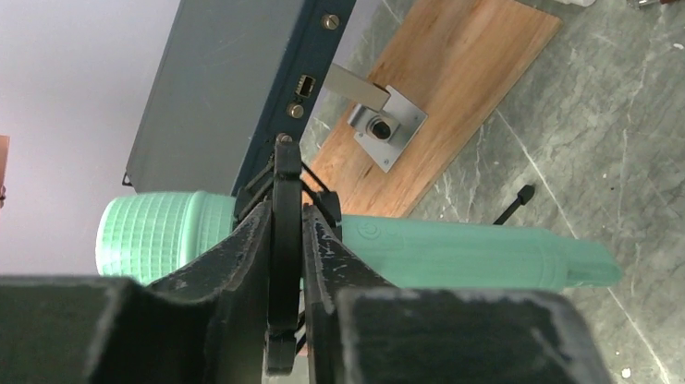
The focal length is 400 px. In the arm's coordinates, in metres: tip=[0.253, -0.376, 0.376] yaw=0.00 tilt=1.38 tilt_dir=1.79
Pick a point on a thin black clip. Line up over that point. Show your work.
Thin black clip: pixel (287, 162)
Going straight down, the gripper lands at: (368, 231)
Gap right in the picture ≈ 0.011 m, after correcting for the viewing angle (in raw pixels, the point is left of the landing spot)
Gap up in the picture ≈ 0.014 m
Picture right, in the arm's axes = (cos(yaw), sin(yaw)) = (cos(0.00), sin(0.00)) = (1.000, 0.000)
Picture up, in the arm's axes = (-sin(yaw), cos(yaw)) = (0.000, 1.000)
Move = gap right × picture right + gap up × picture up = 0.011 × (1.000, 0.000) + 0.014 × (0.000, 1.000) = (0.011, 0.014) m
New position = tip + move = (0.253, -0.376) + (0.011, 0.014) = (0.264, -0.362) m
Length of the move = √(0.011² + 0.014²) = 0.018 m
Already lined up (within 0.02 m)? 0.018 < 0.02, so yes
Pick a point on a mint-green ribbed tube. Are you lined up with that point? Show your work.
Mint-green ribbed tube: pixel (469, 255)
Going straight down, the gripper lands at: (368, 231)
Gap right in the picture ≈ 0.026 m
Gap up in the picture ≈ -0.009 m
Picture right, in the arm's axes = (cos(yaw), sin(yaw)) = (cos(0.00), sin(0.00)) = (1.000, 0.000)
Picture up, in the arm's axes = (-sin(yaw), cos(yaw)) = (0.000, 1.000)
Move = gap right × picture right + gap up × picture up = 0.026 × (1.000, 0.000) + (-0.009) × (0.000, 1.000) = (0.026, -0.009) m
New position = tip + move = (0.253, -0.376) + (0.026, -0.009) = (0.279, -0.385) m
Length of the move = √(0.026² + (-0.009)²) = 0.028 m
Lined up (within 0.02 m)? 0.028 ≥ 0.02, so no
